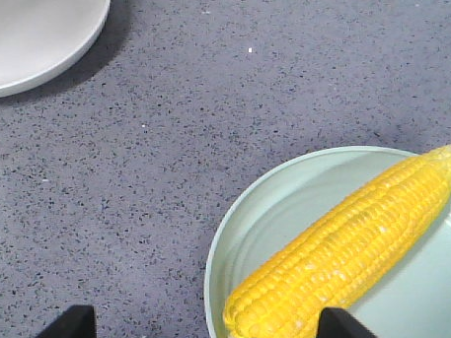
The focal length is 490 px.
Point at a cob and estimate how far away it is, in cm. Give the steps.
Pixel: (338, 259)
Opposite edges: (325, 215), (380, 277)
Size in pixels = √((380 - 325)² + (277 - 215)²) = 83 px
Real size ≈ 4.6 cm
Distance = focal length × real size / size in pixels = 490 × 4.6 / 83 = 27.2 cm
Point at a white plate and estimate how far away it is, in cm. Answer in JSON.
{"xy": [447, 308], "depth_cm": 28.9}
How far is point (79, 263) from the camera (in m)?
0.315
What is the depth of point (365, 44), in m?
0.396
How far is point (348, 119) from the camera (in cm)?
36.2
